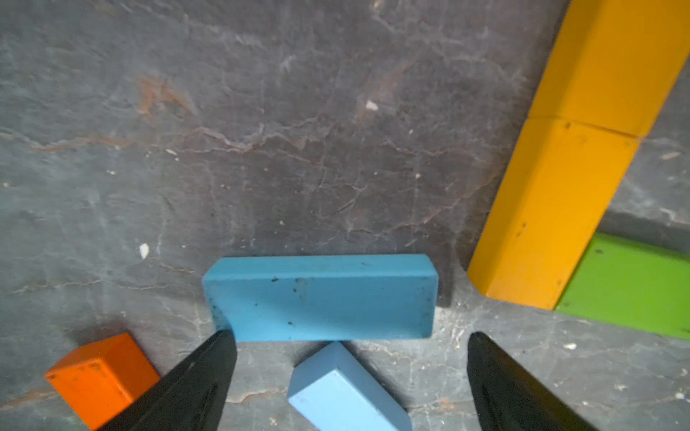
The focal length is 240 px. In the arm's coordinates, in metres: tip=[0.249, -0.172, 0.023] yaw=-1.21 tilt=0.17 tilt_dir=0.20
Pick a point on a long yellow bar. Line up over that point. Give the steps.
Long yellow bar: at (621, 47)
Spot straight below the gripper: (348, 345)
Gap right in the picture ≈ 0.076 m
Gap up in the picture ≈ 0.096 m
Picture right, in the arm's axes = (cos(yaw), sin(yaw)) = (cos(-1.21), sin(-1.21)) = (0.353, -0.936)
Picture up, in the arm's axes = (-sin(yaw), cos(yaw)) = (0.936, 0.353)
Move = gap right × picture right + gap up × picture up = 0.076 × (0.353, -0.936) + 0.096 × (0.936, 0.353) = (0.117, -0.037) m
New position = tip + move = (0.249, -0.172) + (0.117, -0.037) = (0.366, -0.209) m
Distance to move = √(0.117² + (-0.037)²) = 0.123 m
Lined up to begin with (within 0.02 m)? 0.123 ≥ 0.02, so no
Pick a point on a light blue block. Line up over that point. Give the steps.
Light blue block: at (298, 297)
Spot straight below the gripper: (348, 345)
Gap right in the picture ≈ -0.019 m
Gap up in the picture ≈ 0.020 m
Picture right, in the arm's axes = (cos(yaw), sin(yaw)) = (cos(-1.21), sin(-1.21)) = (0.353, -0.936)
Picture up, in the arm's axes = (-sin(yaw), cos(yaw)) = (0.936, 0.353)
Move = gap right × picture right + gap up × picture up = -0.019 × (0.353, -0.936) + 0.020 × (0.936, 0.353) = (0.012, 0.025) m
New position = tip + move = (0.249, -0.172) + (0.012, 0.025) = (0.261, -0.147) m
Distance to move = √(0.012² + 0.025²) = 0.028 m
Lined up to begin with (within 0.02 m)? 0.028 ≥ 0.02, so no
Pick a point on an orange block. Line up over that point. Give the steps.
Orange block: at (104, 374)
Spot straight below the gripper: (348, 345)
Gap right in the picture ≈ -0.102 m
Gap up in the picture ≈ -0.015 m
Picture right, in the arm's axes = (cos(yaw), sin(yaw)) = (cos(-1.21), sin(-1.21)) = (0.353, -0.936)
Picture up, in the arm's axes = (-sin(yaw), cos(yaw)) = (0.936, 0.353)
Move = gap right × picture right + gap up × picture up = -0.102 × (0.353, -0.936) + (-0.015) × (0.936, 0.353) = (-0.050, 0.090) m
New position = tip + move = (0.249, -0.172) + (-0.050, 0.090) = (0.199, -0.082) m
Distance to move = √((-0.050)² + 0.090²) = 0.103 m
Lined up to begin with (within 0.02 m)? 0.103 ≥ 0.02, so no
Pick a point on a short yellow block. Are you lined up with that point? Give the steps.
Short yellow block: at (571, 159)
Spot straight below the gripper: (348, 345)
Gap right in the picture ≈ 0.069 m
Gap up in the picture ≈ 0.068 m
Picture right, in the arm's axes = (cos(yaw), sin(yaw)) = (cos(-1.21), sin(-1.21)) = (0.353, -0.936)
Picture up, in the arm's axes = (-sin(yaw), cos(yaw)) = (0.936, 0.353)
Move = gap right × picture right + gap up × picture up = 0.069 × (0.353, -0.936) + 0.068 × (0.936, 0.353) = (0.088, -0.041) m
New position = tip + move = (0.249, -0.172) + (0.088, -0.041) = (0.337, -0.213) m
Distance to move = √(0.088² + (-0.041)²) = 0.097 m
Lined up (within 0.02 m)? 0.097 ≥ 0.02, so no
